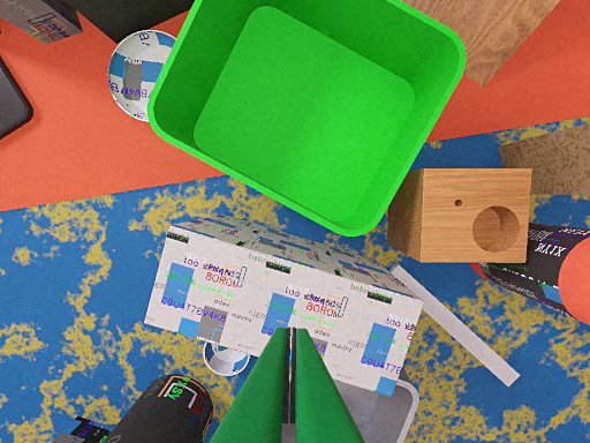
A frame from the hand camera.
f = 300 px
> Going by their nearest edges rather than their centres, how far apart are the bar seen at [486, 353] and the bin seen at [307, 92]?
53 millimeters
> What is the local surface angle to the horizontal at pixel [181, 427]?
90°
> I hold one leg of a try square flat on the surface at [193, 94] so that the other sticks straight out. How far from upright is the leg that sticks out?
90°
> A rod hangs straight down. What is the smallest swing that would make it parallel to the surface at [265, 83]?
90°
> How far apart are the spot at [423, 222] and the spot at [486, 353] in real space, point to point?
159 millimeters
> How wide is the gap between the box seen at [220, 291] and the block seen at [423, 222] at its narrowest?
17 millimeters
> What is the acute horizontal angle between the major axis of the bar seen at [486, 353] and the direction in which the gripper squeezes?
40°
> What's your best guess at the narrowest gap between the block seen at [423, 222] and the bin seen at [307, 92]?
8 millimeters
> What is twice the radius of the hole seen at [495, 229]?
29 millimeters
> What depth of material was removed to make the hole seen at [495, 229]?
18 millimeters
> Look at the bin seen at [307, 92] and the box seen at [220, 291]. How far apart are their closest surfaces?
18 millimeters
